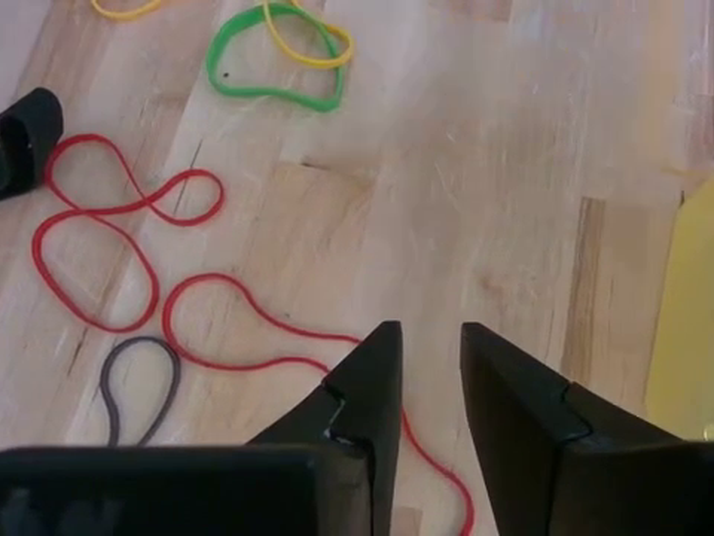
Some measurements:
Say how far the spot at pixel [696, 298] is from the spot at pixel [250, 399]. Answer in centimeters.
16.5 centimeters
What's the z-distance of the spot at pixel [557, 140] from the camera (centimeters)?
20.7 centimeters
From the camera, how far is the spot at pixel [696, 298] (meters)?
0.160 meters
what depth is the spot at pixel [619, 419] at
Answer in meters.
0.064 meters
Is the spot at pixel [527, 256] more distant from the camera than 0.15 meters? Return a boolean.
true
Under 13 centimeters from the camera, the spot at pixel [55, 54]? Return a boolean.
false
